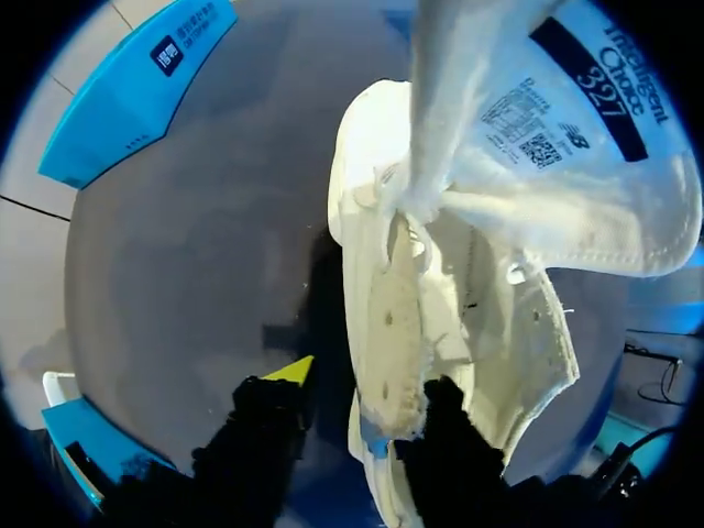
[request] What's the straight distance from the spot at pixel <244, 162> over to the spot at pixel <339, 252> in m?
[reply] My estimate is 0.117 m.
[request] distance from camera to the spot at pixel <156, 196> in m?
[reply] Its depth is about 0.173 m.
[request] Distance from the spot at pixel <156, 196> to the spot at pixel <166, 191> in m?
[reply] Somewhere around 0.017 m.
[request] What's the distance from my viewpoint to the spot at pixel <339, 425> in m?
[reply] It's about 0.151 m away.
